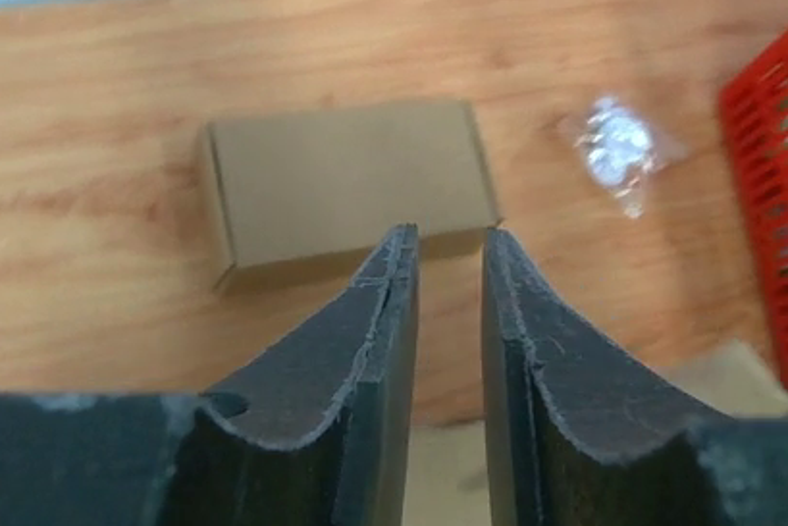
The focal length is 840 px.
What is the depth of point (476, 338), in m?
0.574
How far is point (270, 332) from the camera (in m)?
0.522
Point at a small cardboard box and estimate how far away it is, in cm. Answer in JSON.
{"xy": [324, 174], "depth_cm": 51.8}
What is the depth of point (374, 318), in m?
0.099
